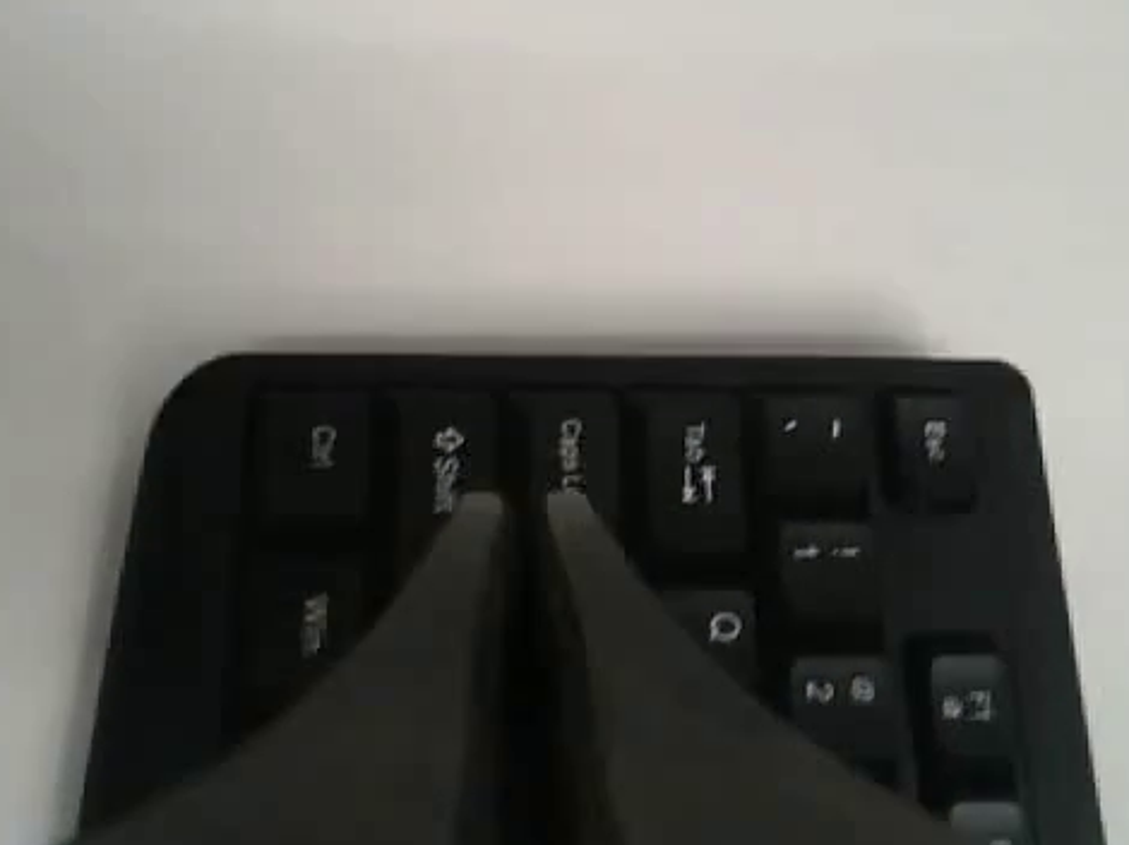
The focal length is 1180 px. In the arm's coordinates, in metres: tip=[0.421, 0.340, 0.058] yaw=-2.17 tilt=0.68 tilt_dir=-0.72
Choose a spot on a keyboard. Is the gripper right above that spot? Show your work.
Keyboard: pixel (837, 522)
Where the gripper would land: (464, 663)
Gap right in the picture ≈ 0.054 m
Gap up in the picture ≈ 0.021 m
Picture right, in the arm's axes = (cos(yaw), sin(yaw)) = (cos(-2.17), sin(-2.17)) = (-0.564, -0.826)
Picture up, in the arm's axes = (-sin(yaw), cos(yaw)) = (0.826, -0.564)
Move = gap right × picture right + gap up × picture up = 0.054 × (-0.564, -0.826) + 0.021 × (0.826, -0.564) = (-0.013, -0.056) m
Target = tip + move = (0.421, 0.340) + (-0.013, -0.056) = (0.408, 0.284) m
Length of the move = √((-0.013)² + (-0.056)²) = 0.057 m
Lined up (within 0.02 m)? 0.057 ≥ 0.02, so no
